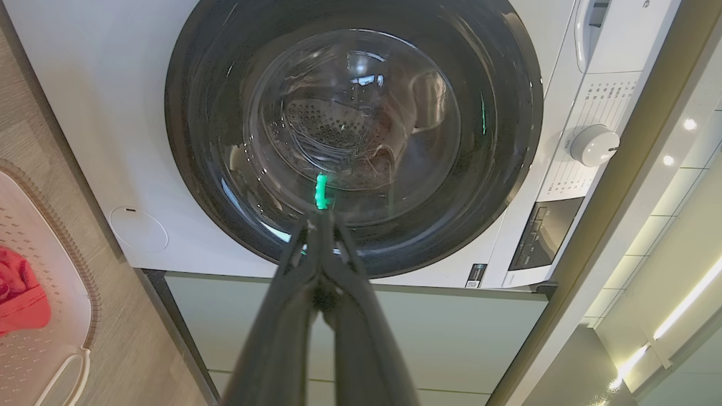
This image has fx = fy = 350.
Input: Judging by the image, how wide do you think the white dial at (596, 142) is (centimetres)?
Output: ~4.7 centimetres
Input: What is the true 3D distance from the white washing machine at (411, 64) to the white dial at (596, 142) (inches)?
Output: ~9.6 inches
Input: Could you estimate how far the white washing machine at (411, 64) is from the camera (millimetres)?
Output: ~422 millimetres
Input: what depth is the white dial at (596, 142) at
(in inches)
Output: ~16.4 inches
